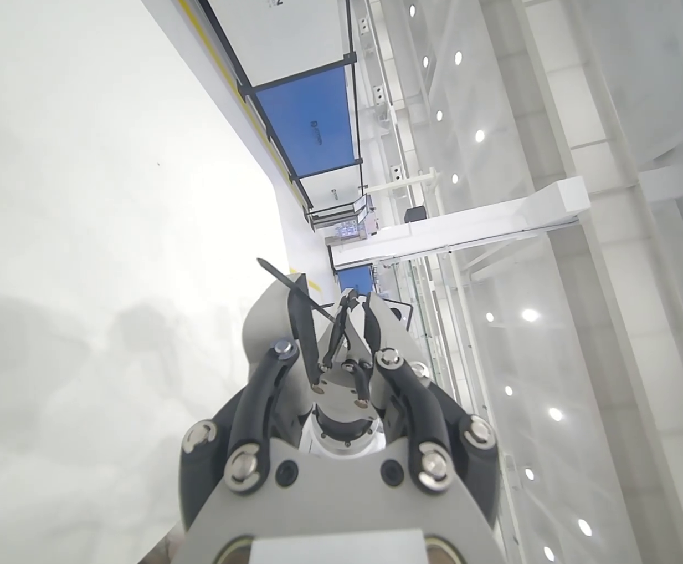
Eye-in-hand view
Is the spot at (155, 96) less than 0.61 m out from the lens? Yes.
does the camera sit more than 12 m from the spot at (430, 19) No.
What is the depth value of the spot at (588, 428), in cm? About 323.0 cm.
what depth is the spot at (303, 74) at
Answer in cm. About 209.1 cm.
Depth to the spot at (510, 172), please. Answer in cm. About 408.0 cm.
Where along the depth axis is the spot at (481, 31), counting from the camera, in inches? About 163.3 in.
